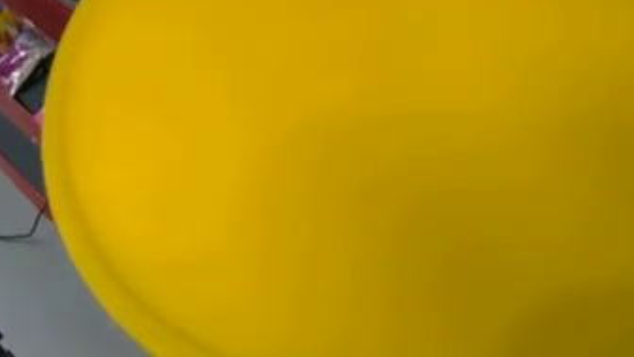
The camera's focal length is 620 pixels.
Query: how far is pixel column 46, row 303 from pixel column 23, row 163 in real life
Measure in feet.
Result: 1.2
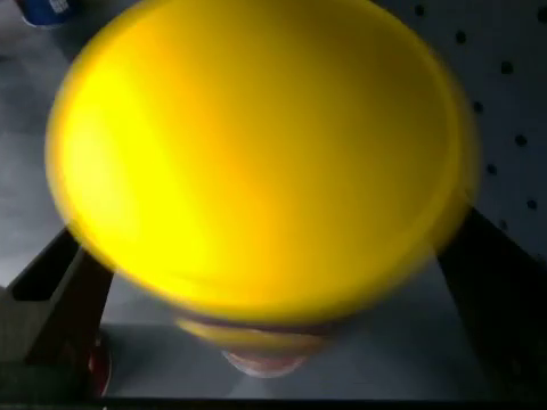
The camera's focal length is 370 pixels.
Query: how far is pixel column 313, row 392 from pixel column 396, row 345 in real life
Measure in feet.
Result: 0.2
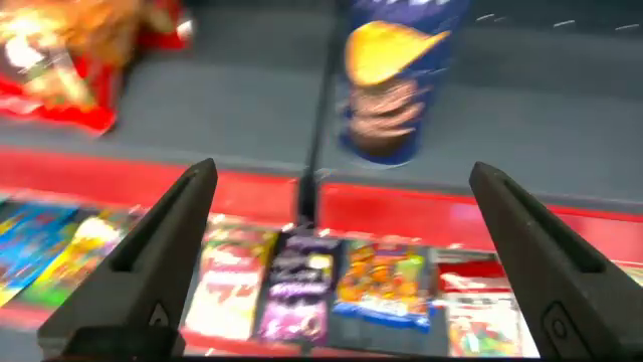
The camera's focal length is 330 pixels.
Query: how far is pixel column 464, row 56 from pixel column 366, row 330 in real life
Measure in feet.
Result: 1.4
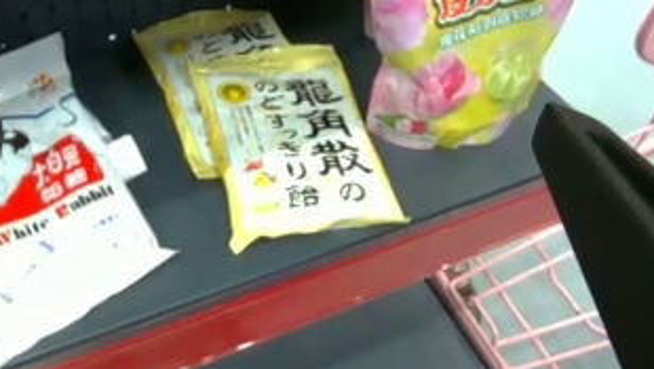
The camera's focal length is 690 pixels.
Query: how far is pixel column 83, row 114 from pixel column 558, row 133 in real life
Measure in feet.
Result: 1.4
